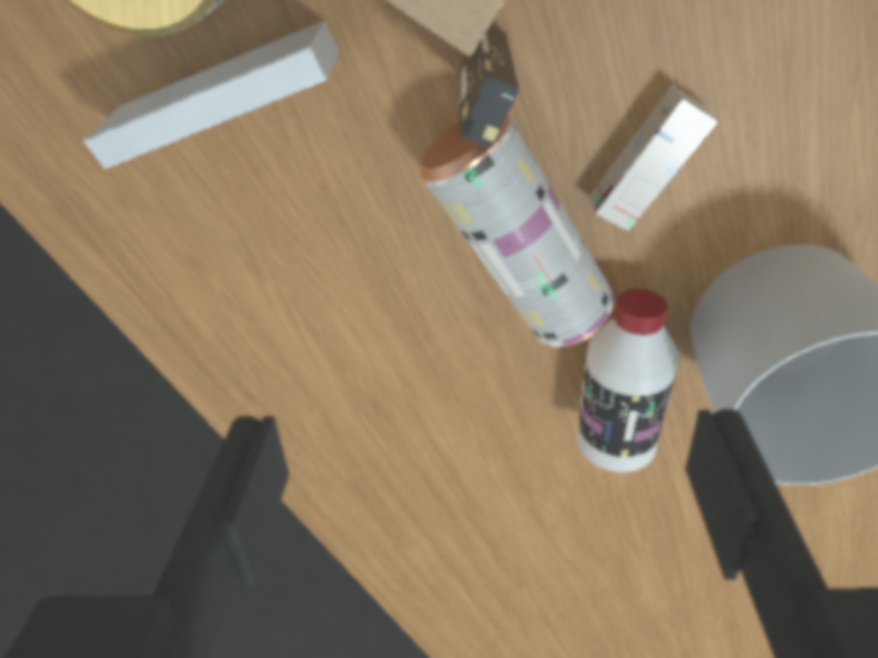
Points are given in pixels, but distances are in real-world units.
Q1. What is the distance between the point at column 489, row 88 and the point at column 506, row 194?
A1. 3 inches

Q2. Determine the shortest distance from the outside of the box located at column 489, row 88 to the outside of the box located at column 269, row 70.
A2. 2 inches

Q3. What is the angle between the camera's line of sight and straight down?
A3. 39°

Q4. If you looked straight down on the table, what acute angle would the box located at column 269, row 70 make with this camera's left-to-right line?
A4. 22°

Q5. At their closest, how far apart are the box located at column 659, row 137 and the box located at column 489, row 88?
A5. 3 inches

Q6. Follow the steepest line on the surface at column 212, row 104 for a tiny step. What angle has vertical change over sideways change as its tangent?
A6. 0°

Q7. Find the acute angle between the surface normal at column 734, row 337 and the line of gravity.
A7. 87°

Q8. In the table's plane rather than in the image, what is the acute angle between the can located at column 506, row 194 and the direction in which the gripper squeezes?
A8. 60°

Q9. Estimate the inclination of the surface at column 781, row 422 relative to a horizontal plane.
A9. 86°

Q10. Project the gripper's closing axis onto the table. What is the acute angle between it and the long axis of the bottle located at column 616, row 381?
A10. 89°

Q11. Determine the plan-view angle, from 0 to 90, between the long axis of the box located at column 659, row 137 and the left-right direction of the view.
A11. 62°

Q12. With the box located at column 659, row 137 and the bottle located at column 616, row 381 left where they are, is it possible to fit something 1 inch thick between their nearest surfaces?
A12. Yes

